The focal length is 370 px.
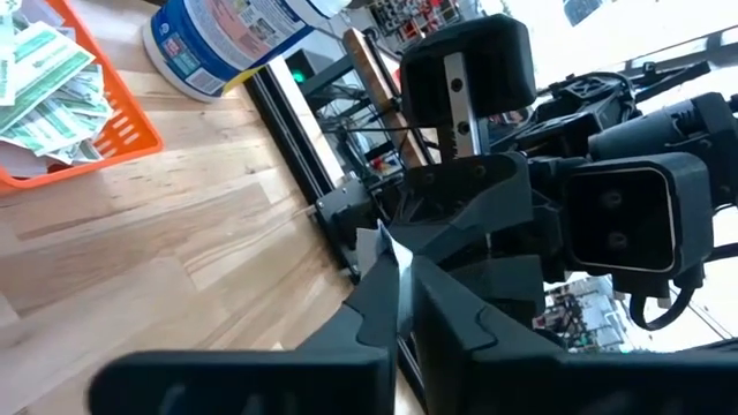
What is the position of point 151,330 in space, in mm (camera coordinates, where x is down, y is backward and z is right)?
(90, -280, -166)

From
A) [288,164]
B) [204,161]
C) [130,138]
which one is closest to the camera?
[130,138]

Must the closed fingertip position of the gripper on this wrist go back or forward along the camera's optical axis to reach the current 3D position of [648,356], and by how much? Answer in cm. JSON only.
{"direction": "back", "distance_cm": 7.4}

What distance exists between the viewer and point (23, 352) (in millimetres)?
212

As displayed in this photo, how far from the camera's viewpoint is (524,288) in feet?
0.513

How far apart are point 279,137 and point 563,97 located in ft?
1.279

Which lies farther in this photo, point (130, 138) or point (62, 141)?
point (130, 138)

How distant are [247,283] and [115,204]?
0.470ft

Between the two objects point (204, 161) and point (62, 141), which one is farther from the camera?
point (204, 161)

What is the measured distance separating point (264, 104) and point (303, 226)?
19.3 cm

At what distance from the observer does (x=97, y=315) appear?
25.2 centimetres

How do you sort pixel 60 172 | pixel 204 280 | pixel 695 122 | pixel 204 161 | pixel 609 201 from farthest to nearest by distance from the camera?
pixel 204 161
pixel 204 280
pixel 60 172
pixel 695 122
pixel 609 201

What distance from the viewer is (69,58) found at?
24.2 cm

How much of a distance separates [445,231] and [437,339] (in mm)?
70

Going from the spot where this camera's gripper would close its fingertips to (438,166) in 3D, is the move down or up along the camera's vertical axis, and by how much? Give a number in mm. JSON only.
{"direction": "up", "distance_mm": 39}

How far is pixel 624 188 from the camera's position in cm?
15.6

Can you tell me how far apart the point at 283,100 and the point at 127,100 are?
1.099 ft

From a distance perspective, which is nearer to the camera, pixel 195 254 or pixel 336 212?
pixel 195 254

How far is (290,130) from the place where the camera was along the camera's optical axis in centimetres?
59.9

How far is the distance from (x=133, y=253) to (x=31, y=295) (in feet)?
0.237

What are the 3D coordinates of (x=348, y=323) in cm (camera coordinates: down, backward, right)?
(2.0, -6.6, -0.4)

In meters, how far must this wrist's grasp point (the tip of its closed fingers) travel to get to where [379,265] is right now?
0.018

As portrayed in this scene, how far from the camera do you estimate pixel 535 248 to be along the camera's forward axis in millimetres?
174

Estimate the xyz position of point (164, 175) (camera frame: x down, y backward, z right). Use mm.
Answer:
(-33, -351, -196)

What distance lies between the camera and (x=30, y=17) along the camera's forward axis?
0.255 metres

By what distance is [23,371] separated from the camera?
20.8cm

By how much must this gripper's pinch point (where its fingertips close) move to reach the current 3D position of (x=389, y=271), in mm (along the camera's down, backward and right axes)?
(-4, 19, -6)
